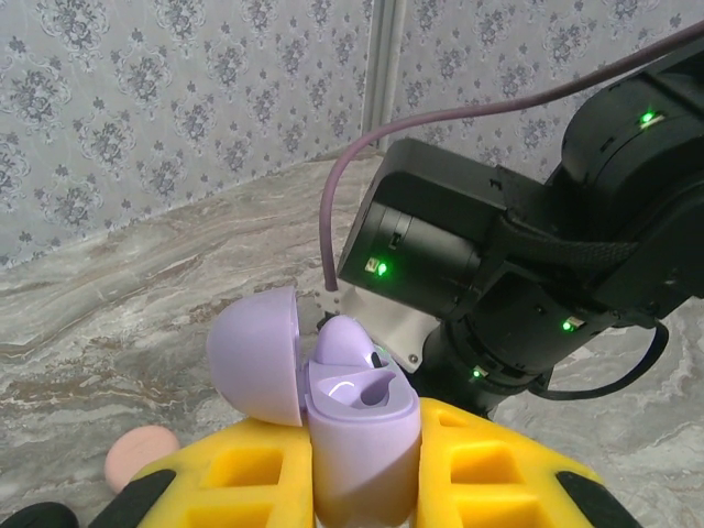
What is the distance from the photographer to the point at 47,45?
422mm

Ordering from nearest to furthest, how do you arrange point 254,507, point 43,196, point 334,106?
point 254,507 < point 43,196 < point 334,106

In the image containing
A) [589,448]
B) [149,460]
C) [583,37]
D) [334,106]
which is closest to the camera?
[149,460]

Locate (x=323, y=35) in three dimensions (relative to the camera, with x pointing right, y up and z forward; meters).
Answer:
(-0.041, 0.363, 0.683)

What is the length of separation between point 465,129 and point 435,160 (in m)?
0.643

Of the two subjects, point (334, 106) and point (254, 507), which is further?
point (334, 106)

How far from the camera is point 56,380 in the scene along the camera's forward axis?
14.32 inches

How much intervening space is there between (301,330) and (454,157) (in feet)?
0.962

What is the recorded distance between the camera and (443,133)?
794mm

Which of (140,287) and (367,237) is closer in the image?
(367,237)

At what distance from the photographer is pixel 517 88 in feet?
2.214

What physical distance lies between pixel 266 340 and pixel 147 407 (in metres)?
0.338

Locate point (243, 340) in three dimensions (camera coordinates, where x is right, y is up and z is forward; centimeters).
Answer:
(-1.7, -1.2, 7.0)

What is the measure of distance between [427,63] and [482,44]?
0.106 metres

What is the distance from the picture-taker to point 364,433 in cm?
6.7

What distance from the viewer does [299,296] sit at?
0.474 m

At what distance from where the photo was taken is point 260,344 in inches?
2.74

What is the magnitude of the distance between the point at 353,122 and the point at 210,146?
1.055 feet

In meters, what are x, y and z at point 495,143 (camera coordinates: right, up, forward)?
(0.249, 0.206, 0.735)

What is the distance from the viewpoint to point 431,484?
6.2cm

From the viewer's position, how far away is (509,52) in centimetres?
66.1

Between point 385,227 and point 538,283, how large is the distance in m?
0.063
